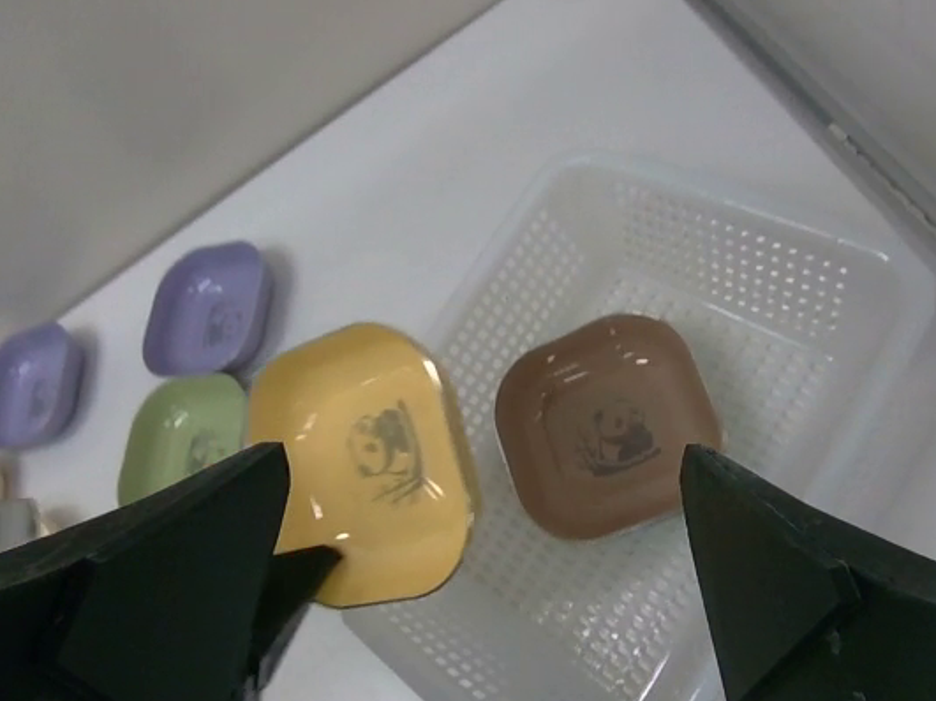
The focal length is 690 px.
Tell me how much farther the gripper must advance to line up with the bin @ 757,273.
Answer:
10.3 inches
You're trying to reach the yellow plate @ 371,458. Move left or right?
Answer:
Left
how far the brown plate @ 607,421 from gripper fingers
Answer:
13.4 inches
